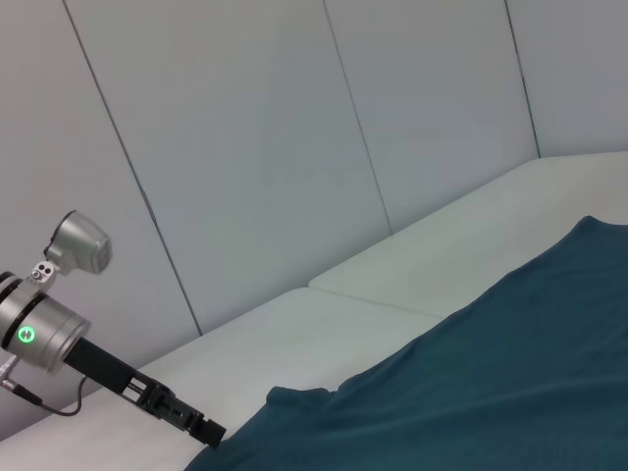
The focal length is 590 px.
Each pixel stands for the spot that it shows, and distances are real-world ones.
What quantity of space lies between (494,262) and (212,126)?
462 mm

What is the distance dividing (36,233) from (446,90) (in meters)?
0.742

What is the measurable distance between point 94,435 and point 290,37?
25.63 inches

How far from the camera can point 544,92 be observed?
1.168 meters

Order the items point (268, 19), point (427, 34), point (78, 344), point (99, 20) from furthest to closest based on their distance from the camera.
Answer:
1. point (427, 34)
2. point (268, 19)
3. point (99, 20)
4. point (78, 344)

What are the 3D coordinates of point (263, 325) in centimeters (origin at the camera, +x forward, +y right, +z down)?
(84.9, -8.0, 12.5)

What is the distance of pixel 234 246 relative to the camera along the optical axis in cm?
94.3

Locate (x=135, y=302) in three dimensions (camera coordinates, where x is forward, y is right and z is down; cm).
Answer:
(87.9, -27.0, 9.6)

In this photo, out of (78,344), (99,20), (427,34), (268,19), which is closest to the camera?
(78,344)

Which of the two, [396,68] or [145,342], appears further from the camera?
[396,68]

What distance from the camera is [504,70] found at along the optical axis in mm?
1173

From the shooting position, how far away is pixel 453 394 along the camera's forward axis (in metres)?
0.524

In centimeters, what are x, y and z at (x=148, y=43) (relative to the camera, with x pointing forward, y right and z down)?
(86.3, -24.6, -27.9)

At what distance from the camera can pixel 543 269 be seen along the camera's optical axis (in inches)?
27.79

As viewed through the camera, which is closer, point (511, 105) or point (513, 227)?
point (513, 227)

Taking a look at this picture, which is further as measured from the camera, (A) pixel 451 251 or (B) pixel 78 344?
(A) pixel 451 251

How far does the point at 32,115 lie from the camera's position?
799mm

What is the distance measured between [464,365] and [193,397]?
322mm

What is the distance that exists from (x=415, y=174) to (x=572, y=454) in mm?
740

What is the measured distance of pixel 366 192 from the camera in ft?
3.463

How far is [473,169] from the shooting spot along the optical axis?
1165mm

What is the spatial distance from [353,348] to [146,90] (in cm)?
48.3

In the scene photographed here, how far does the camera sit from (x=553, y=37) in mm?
1108
